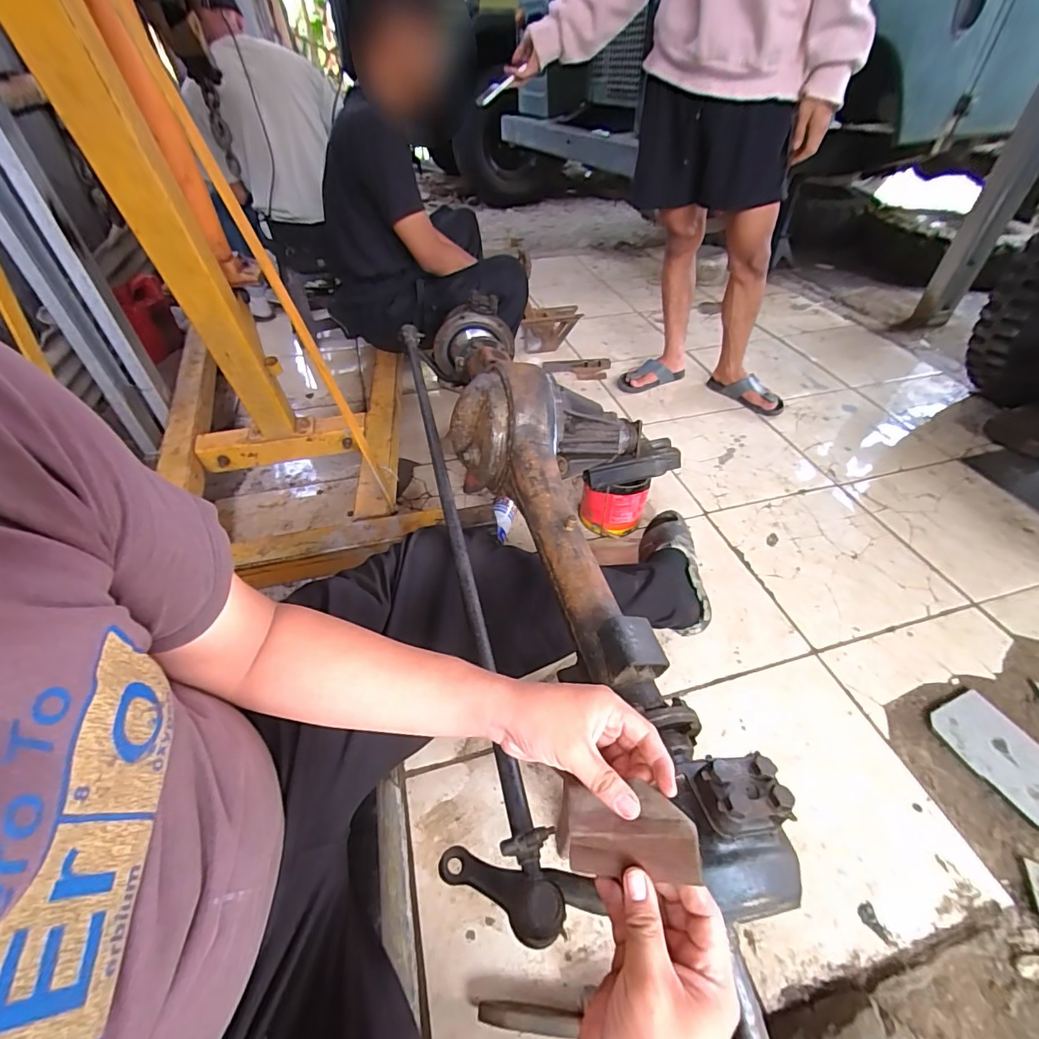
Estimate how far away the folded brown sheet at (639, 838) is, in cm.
35.9
